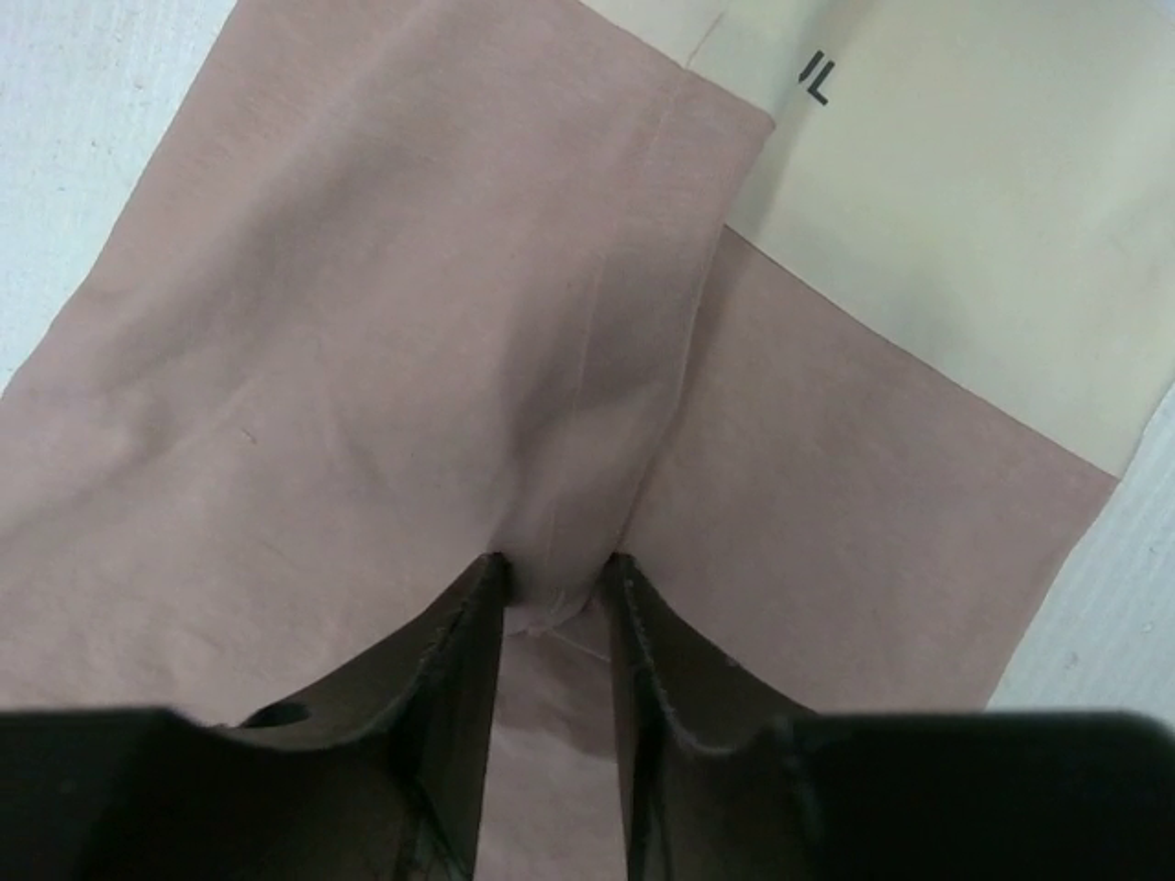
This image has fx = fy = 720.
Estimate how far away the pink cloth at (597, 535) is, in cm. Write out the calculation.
Actual size ≈ 18.8 cm
Opposite edges: (108, 242), (879, 705)
Size in the image = √((879 - 108)² + (705 - 242)²) = 899 px
Distance from the camera = focal length · actual size / size in the image = 720 · 18.8 / 899 = 15.1 cm
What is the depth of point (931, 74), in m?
0.130
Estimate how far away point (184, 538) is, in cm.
15.9
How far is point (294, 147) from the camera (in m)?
0.141
